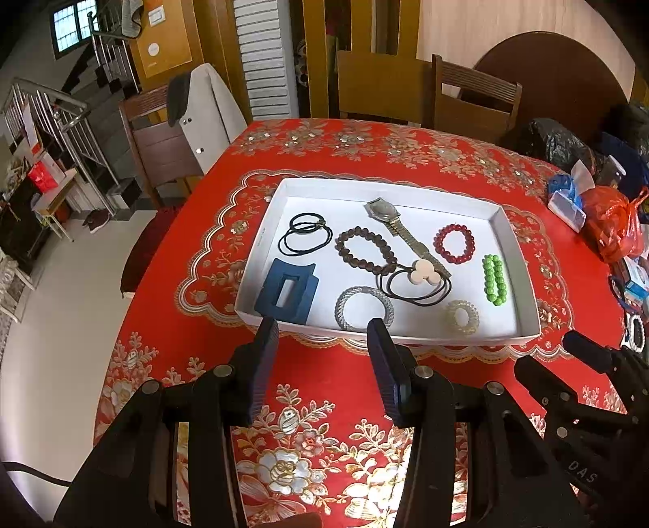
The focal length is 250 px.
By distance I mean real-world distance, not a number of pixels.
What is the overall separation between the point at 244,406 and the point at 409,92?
1021 millimetres

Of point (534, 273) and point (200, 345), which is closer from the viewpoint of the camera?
point (200, 345)

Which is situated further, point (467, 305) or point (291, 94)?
point (291, 94)

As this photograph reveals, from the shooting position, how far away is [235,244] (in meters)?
0.32

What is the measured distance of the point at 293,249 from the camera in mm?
305

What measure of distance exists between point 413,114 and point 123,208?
2.19 metres

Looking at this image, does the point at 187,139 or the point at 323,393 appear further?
the point at 187,139

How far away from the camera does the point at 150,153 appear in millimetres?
714

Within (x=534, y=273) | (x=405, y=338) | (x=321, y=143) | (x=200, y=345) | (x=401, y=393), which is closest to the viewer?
(x=401, y=393)

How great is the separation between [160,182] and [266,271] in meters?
0.84

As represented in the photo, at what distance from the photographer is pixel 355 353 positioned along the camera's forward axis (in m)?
0.24

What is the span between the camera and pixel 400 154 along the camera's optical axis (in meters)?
0.43

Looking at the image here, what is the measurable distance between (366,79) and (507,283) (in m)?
0.86

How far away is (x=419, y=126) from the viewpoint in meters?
0.85

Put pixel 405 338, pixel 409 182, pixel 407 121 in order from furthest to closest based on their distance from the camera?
pixel 407 121, pixel 409 182, pixel 405 338

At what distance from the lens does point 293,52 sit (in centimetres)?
80.9

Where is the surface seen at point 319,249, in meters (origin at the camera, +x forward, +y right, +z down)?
(0.304, -0.003, -0.020)

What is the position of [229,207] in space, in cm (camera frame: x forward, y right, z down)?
(36.2, -14.2, -9.1)

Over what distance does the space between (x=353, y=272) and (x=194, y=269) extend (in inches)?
7.99

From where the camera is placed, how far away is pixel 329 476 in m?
0.17

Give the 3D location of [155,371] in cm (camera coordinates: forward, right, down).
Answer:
(22.2, -19.1, 12.1)

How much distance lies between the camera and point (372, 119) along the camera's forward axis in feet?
2.86

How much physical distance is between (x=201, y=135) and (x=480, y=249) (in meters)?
0.86
